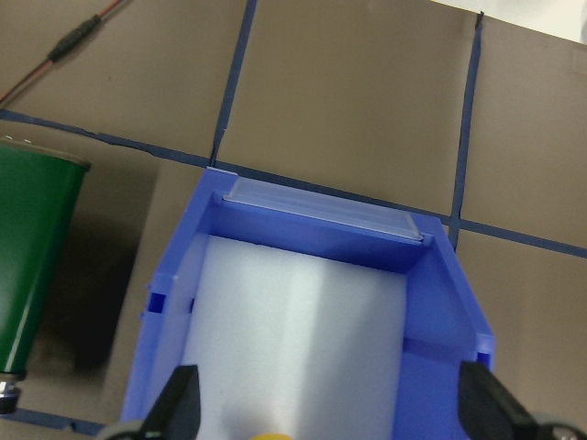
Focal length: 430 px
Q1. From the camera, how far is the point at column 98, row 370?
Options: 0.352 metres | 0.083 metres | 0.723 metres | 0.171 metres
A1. 0.352 metres

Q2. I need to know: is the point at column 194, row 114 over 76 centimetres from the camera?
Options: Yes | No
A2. No

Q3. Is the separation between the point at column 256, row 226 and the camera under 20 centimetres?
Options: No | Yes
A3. No

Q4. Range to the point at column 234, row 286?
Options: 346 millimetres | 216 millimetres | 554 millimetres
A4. 346 millimetres

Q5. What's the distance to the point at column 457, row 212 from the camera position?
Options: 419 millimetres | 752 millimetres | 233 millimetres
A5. 419 millimetres

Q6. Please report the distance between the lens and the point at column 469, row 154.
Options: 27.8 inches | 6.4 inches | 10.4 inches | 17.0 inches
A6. 17.0 inches

